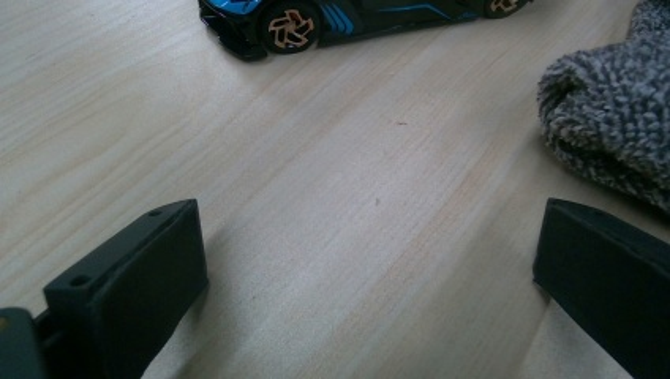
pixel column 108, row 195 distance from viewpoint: 10.9 cm.
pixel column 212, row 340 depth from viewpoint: 9.1 cm.
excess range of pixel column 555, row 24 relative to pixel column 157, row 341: 7.9 cm.
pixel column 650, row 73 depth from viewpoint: 7.8 cm.
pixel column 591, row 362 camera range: 8.8 cm.
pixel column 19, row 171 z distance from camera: 11.3 cm.
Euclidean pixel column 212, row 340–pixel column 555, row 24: 17.7 cm.
